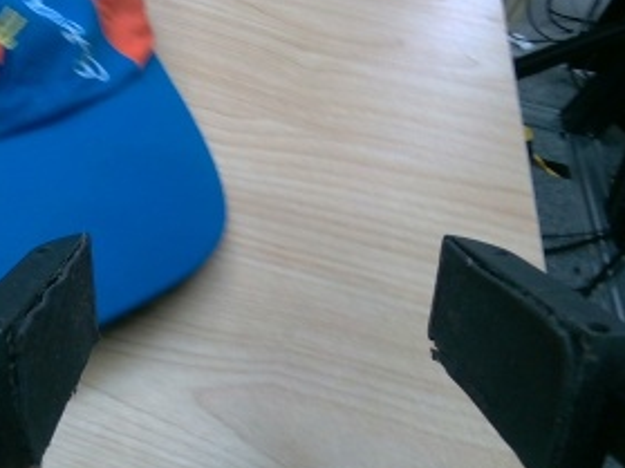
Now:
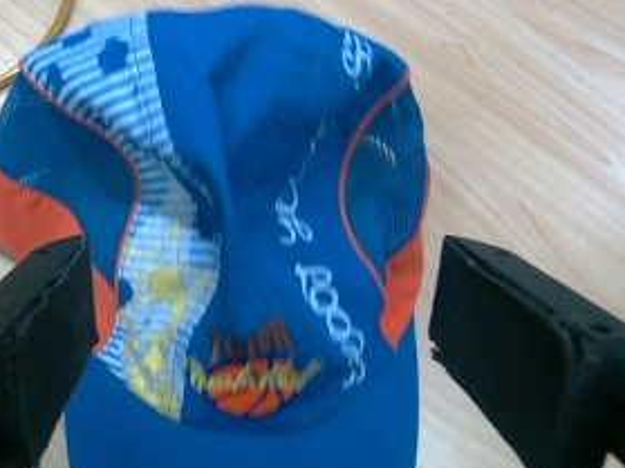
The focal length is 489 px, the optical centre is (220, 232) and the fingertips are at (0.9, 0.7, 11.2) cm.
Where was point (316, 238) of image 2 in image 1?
out of view
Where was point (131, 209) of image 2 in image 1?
out of view
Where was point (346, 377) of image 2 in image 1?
[77, 65]
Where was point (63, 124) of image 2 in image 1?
out of view
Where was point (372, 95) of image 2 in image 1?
out of view
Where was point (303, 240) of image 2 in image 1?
out of view
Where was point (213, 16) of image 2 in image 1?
out of view
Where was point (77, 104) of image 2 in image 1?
out of view
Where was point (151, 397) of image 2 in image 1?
out of view
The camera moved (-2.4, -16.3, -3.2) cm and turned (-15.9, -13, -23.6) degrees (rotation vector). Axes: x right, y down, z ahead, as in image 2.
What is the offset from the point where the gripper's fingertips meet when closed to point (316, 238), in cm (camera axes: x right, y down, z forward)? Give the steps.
Match in image 1: out of view, so can't triangulate
Depth by eye ≈ 17.9 cm
Right of the camera = (x − centre x) × depth / focal length = (316 − 220) × 17.9 / 489 = 3.5 cm
Down from the camera = (y − centre y) × depth / focal length = (238 − 232) × 17.9 / 489 = 0.2 cm
From the fingertips = (right, down, depth) − fingertips = (3.5, 0.2, 17.9) − (0.9, 0.7, 11.2) = (2.6, -0.5, 6.7) cm
If I closed now, would that point be between the fingertips? no
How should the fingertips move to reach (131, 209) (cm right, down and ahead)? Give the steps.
Match in image 1: out of view, so can't triangulate
Depth by eye ≈ 17.4 cm
Right of the camera = (x − centre x) × depth / focal length = (131 − 220) × 17.4 / 489 = -3.2 cm
Down from the camera = (y − centre y) × depth / focal length = (209 − 232) × 17.4 / 489 = -0.8 cm
From the fingertips = (right, down, depth) − fingertips = (-3.2, -0.8, 17.4) − (0.9, 0.7, 11.2) = (-4.1, -1.5, 6.2) cm
If I closed now, would that point be between the fingertips? no
